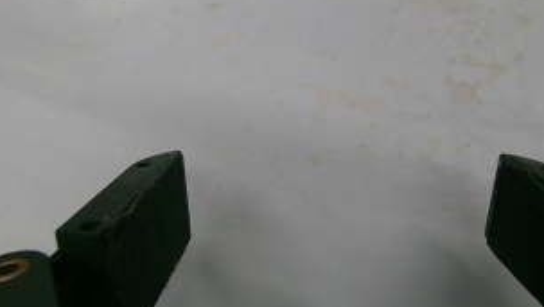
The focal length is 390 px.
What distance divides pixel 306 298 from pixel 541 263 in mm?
57

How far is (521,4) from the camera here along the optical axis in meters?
0.16

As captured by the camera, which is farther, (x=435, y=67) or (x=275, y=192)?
(x=435, y=67)

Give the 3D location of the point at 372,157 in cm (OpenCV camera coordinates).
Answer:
(3.2, 0.1, 12.3)

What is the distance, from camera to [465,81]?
13.7 centimetres

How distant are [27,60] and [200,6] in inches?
2.61

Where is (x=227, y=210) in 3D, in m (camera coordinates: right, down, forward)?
(-0.013, 0.017, 0.117)

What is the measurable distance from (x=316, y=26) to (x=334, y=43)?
0.039ft

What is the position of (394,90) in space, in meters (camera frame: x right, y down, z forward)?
(0.044, -0.022, 0.136)

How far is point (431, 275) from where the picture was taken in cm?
10.4

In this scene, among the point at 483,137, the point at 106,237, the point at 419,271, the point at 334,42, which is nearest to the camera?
the point at 106,237

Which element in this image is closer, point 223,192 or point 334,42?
point 223,192

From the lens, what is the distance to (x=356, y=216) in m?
0.11

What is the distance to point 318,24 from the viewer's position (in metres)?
0.15

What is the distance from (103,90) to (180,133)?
0.03 m

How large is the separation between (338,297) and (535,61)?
116 mm

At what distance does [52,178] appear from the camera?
0.12 m

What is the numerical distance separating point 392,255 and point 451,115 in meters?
0.06

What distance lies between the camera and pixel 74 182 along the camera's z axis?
0.408ft

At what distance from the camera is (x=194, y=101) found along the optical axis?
13.8 centimetres

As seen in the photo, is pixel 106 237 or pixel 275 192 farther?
pixel 275 192

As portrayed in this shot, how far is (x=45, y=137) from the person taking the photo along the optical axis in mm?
133

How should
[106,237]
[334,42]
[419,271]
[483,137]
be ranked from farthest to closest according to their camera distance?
[334,42]
[483,137]
[419,271]
[106,237]
